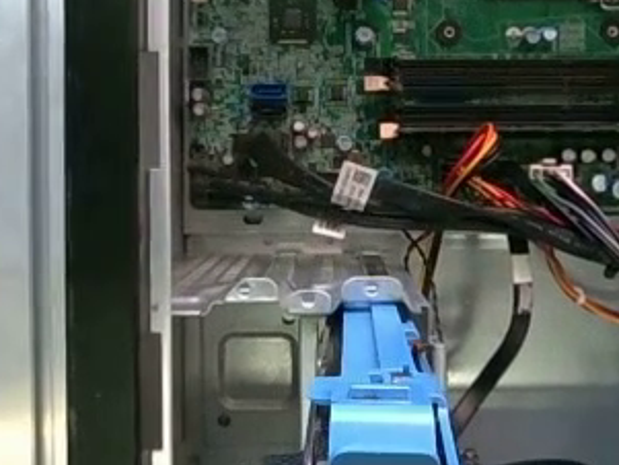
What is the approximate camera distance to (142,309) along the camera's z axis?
224 mm

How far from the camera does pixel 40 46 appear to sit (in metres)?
0.39

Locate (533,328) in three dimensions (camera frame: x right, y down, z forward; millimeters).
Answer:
(107, 45, 393)

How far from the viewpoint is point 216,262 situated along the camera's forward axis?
0.35 m

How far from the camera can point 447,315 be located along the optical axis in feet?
1.29

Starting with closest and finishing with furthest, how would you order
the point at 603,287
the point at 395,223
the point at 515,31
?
the point at 395,223 < the point at 515,31 < the point at 603,287

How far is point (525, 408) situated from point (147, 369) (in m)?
0.23

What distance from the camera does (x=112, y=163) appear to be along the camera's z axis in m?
0.22

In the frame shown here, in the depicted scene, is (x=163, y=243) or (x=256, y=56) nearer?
(x=163, y=243)

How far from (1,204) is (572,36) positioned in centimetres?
28.0

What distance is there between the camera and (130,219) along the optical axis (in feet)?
0.71

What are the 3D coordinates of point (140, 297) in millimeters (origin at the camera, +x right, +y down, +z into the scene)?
(-45, 17, 222)

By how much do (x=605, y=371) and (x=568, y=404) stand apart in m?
0.02

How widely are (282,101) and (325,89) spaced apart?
21 mm

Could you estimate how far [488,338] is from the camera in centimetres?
39.4

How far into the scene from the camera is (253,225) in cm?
38.5

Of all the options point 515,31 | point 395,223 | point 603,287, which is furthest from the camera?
point 603,287

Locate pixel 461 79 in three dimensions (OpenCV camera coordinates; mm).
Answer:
(68, -69, 360)

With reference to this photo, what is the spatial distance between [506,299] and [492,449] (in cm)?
7.2

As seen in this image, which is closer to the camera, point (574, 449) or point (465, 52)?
point (465, 52)

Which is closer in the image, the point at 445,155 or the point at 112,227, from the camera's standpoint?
the point at 112,227

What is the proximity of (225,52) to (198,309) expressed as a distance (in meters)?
0.17

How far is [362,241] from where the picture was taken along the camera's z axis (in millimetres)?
367
